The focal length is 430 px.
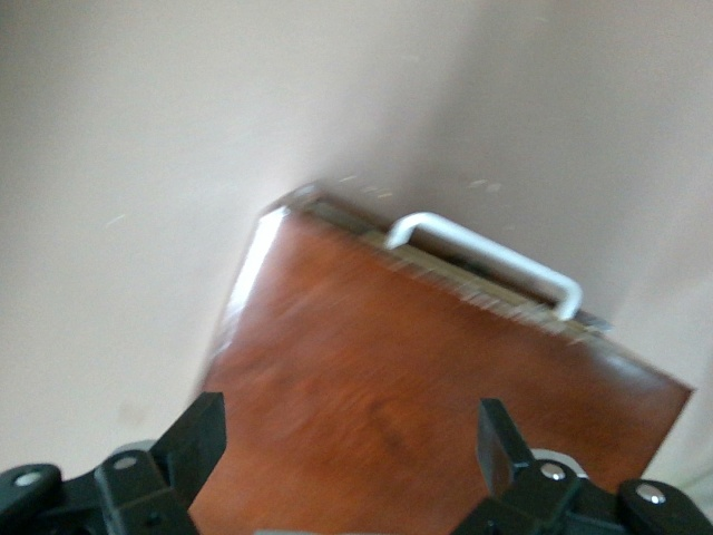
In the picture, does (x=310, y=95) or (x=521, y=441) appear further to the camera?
(x=310, y=95)

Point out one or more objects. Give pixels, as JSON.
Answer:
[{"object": "handle", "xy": [490, 262]}]

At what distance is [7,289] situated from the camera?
0.469m

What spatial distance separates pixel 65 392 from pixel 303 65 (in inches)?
18.05

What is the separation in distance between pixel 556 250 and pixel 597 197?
7.6 centimetres

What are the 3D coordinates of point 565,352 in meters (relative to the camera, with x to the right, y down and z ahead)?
(0.147, 0.058, 0.308)

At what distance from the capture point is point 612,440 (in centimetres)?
32.7

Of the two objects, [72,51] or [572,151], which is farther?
[572,151]

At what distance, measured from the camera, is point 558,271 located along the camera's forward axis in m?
0.517

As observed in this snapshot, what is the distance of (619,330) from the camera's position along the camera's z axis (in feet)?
1.773

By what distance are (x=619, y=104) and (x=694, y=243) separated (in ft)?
0.649

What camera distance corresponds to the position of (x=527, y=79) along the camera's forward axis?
0.467m

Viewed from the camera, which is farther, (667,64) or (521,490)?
(667,64)

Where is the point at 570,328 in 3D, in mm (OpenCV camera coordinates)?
(154, 41, 313)

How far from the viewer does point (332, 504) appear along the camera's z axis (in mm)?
317

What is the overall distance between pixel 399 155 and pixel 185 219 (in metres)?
0.243

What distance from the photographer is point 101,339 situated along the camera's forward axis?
48.9cm

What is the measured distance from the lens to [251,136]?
0.456 meters
